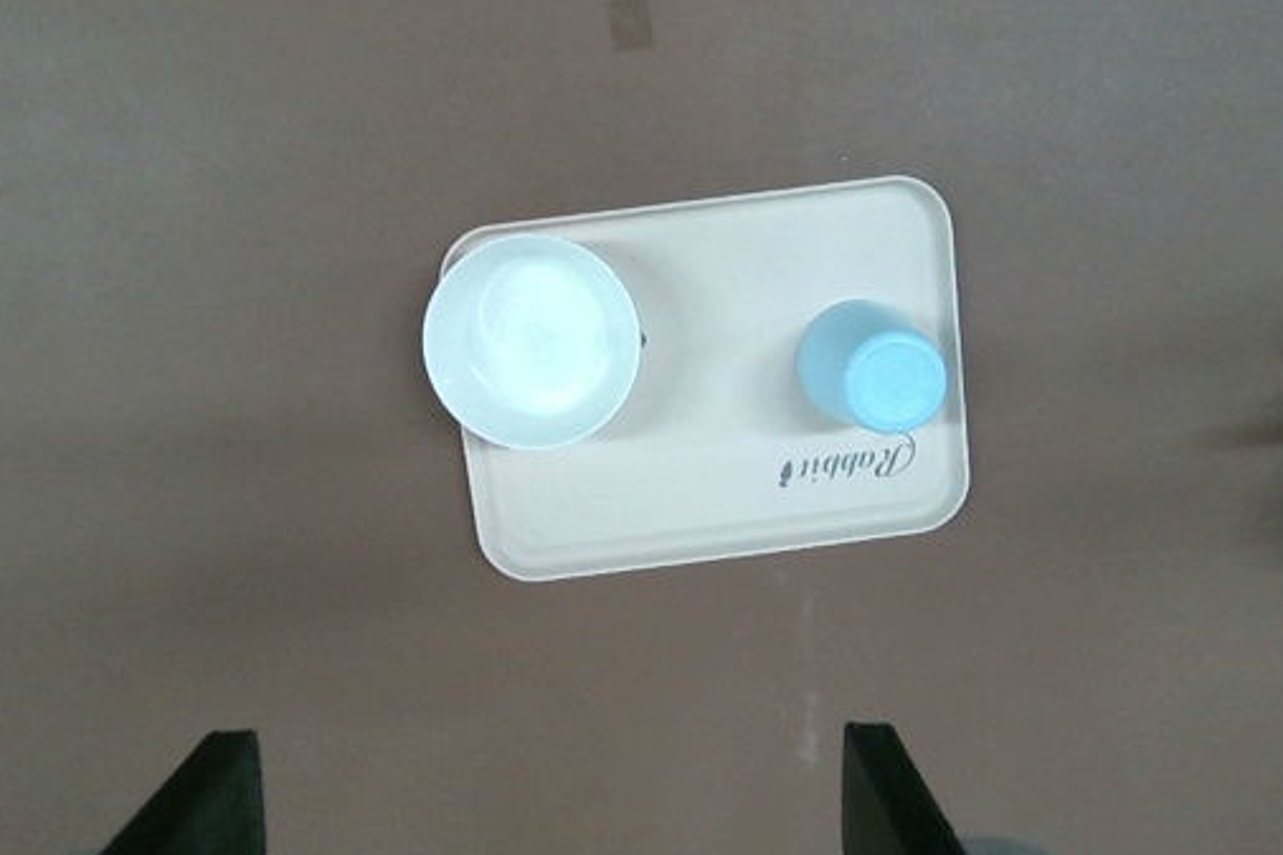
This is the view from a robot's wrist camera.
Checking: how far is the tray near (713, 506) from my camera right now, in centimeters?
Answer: Depth: 61 centimeters.
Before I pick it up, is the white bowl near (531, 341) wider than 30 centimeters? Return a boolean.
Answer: false
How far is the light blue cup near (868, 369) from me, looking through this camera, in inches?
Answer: Roughly 20 inches from the viewpoint.
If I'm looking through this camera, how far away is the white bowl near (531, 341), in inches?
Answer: The depth is 23 inches.
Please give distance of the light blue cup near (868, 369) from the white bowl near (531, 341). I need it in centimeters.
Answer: Roughly 19 centimeters.
